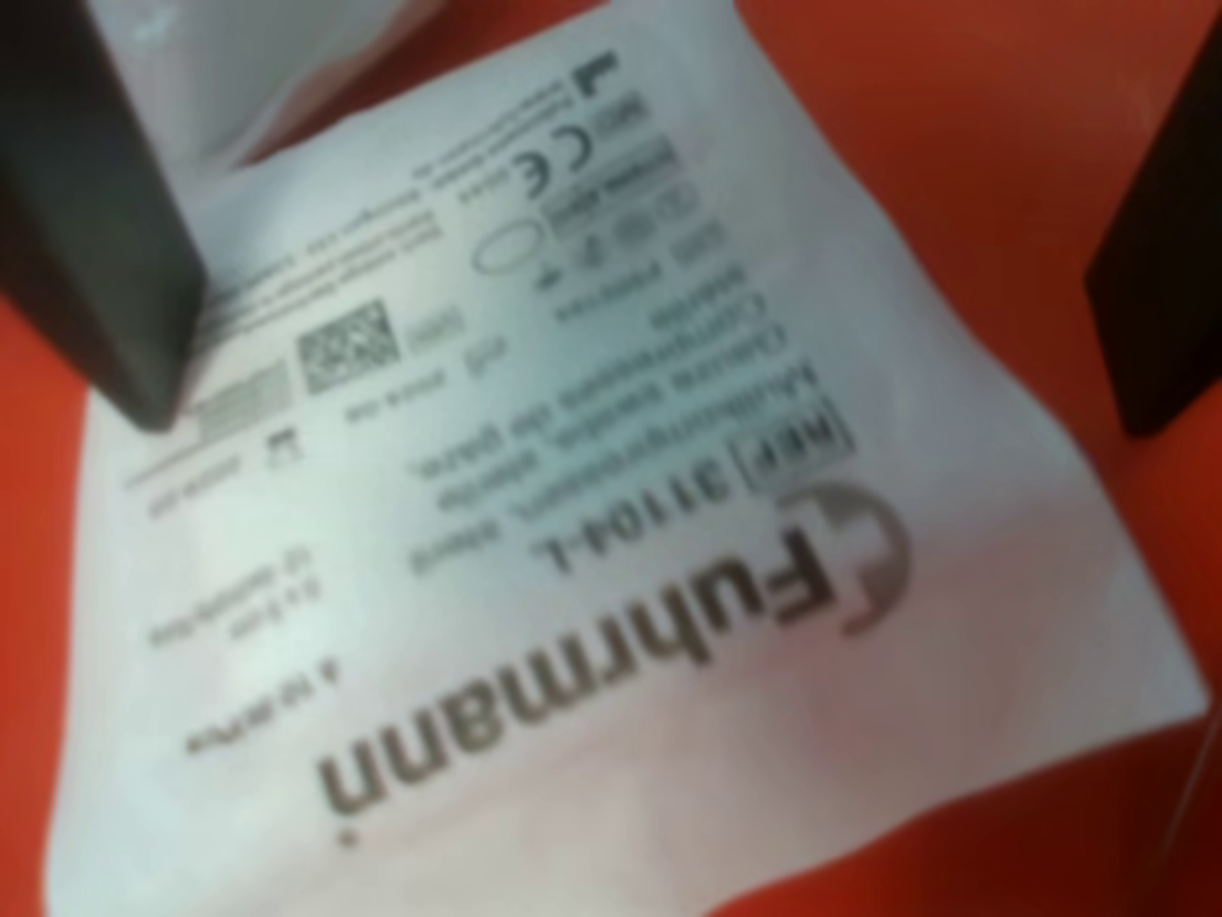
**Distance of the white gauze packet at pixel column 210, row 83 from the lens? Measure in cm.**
13

